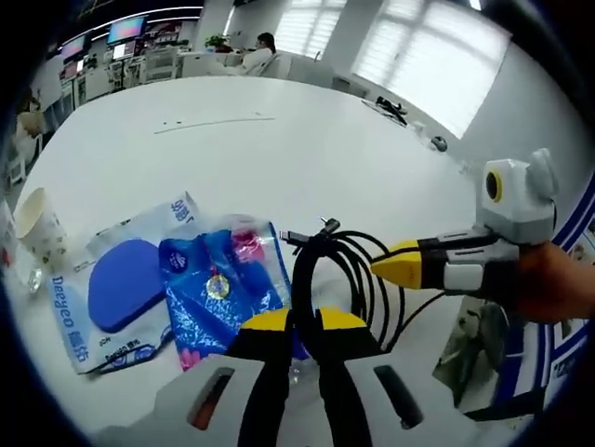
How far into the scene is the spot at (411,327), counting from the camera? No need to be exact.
8 inches
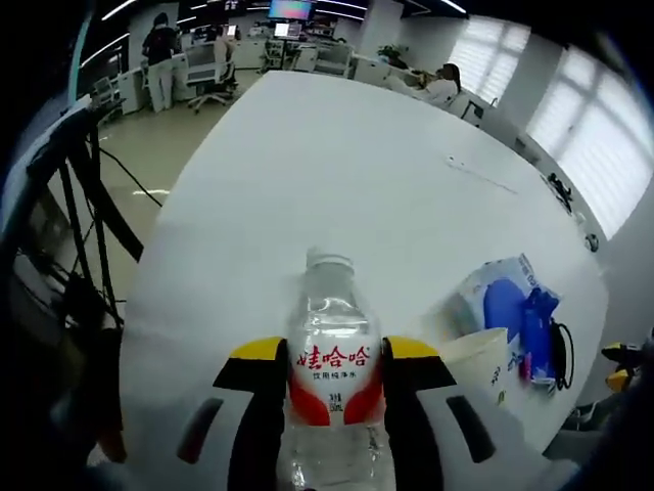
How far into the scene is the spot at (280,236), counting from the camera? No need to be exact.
8 inches
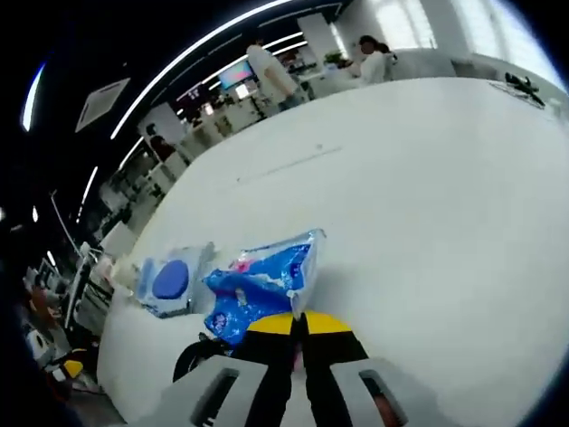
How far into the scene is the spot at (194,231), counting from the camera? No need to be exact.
15 inches
